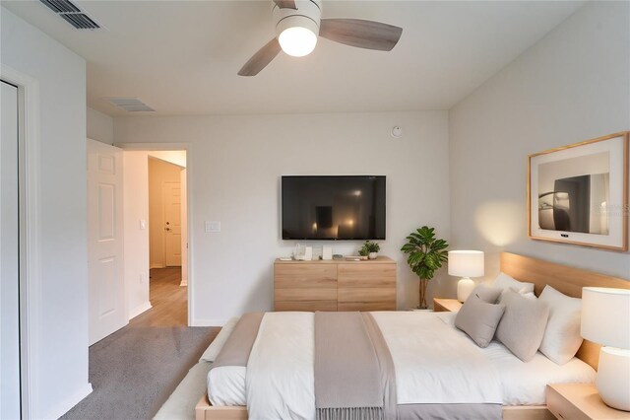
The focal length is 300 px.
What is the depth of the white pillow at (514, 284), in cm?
229.7
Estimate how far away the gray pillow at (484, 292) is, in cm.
226.6
